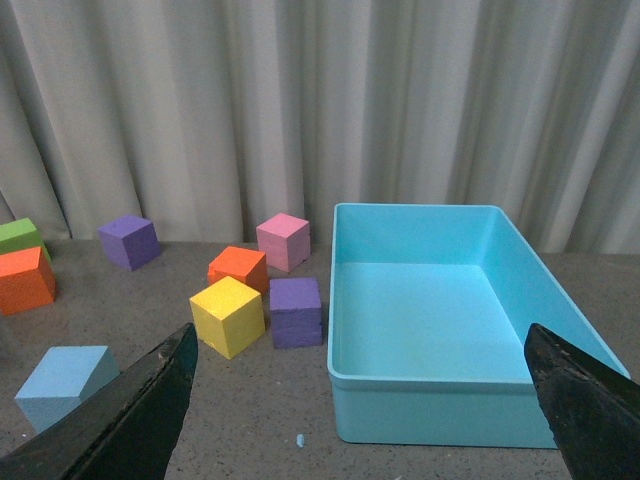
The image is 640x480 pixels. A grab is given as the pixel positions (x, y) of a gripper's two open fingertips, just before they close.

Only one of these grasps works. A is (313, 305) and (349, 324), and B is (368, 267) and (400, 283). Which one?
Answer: A

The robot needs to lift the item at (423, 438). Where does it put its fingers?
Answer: [[303, 393], [356, 368]]

